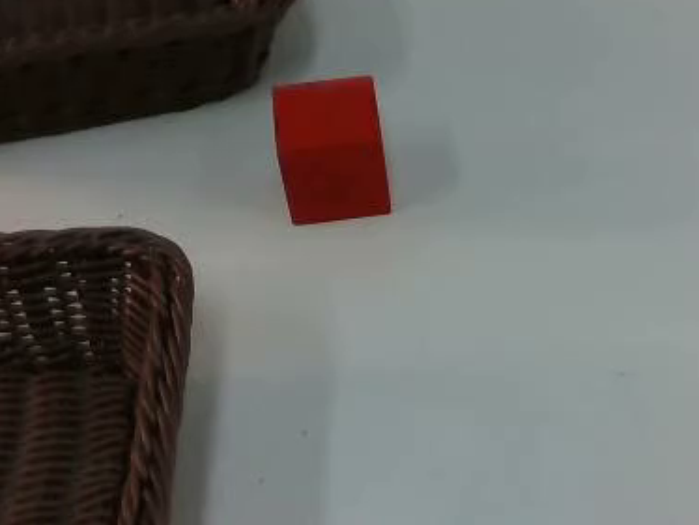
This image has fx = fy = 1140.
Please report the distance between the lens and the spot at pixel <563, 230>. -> About 542 millimeters
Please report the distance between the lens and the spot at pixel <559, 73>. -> About 624 millimeters
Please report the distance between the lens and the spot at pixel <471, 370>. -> About 489 millimeters
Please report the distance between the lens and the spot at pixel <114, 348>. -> About 492 millimeters
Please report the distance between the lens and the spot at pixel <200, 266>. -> About 553 millimeters
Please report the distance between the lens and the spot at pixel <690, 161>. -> About 565 millimeters
